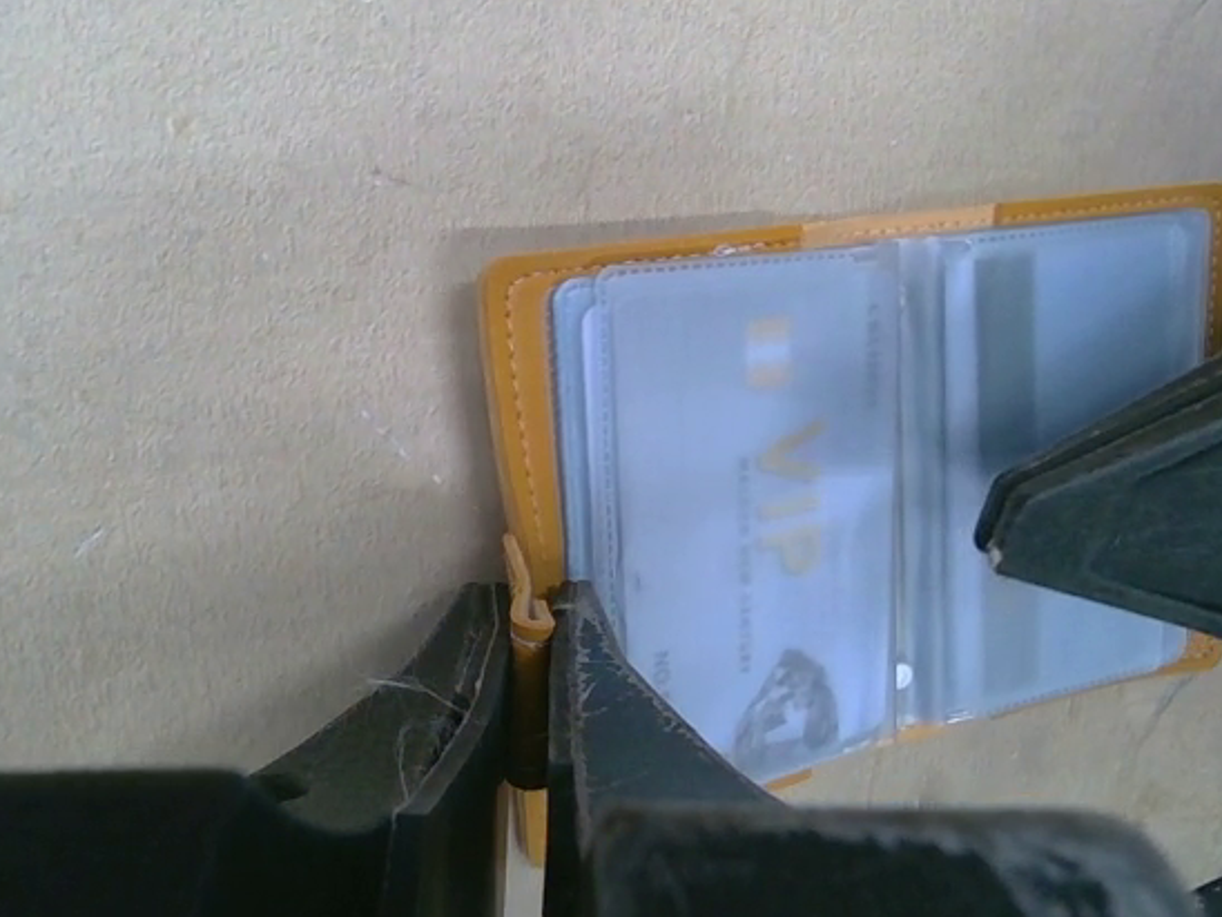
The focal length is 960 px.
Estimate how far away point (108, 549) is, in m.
0.13
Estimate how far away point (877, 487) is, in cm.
17.0
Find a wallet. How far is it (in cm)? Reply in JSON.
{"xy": [770, 389], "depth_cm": 15.7}
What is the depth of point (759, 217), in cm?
16.2
